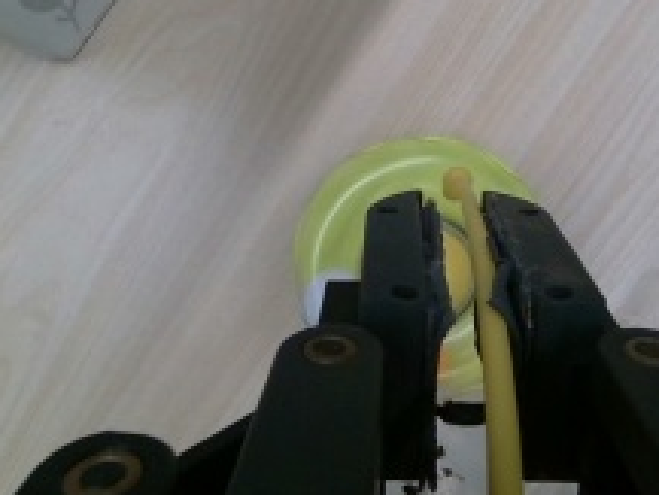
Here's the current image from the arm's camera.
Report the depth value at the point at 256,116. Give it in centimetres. 27.0 centimetres.
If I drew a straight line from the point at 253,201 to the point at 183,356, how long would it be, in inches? 2.8 inches.
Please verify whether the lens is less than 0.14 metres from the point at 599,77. No.
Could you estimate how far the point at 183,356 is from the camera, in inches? 11.1 inches.
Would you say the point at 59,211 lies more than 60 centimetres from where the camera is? No.
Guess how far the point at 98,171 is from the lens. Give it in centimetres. 28.3 centimetres.
